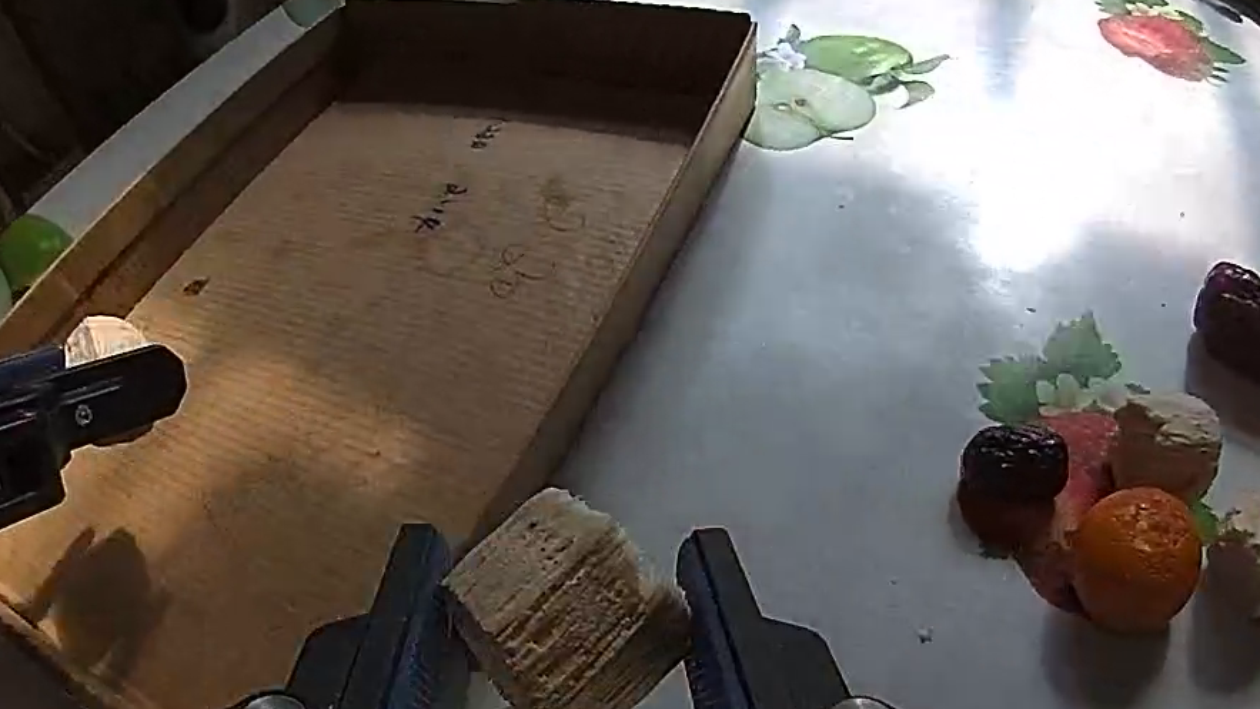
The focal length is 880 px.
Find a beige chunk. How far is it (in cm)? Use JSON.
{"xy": [555, 601], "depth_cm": 10.6}
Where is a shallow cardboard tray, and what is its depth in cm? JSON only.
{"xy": [397, 260], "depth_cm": 30.0}
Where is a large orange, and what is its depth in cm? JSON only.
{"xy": [1135, 544], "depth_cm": 15.4}
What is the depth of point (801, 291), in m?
0.26
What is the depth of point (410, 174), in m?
0.34
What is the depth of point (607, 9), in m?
0.33
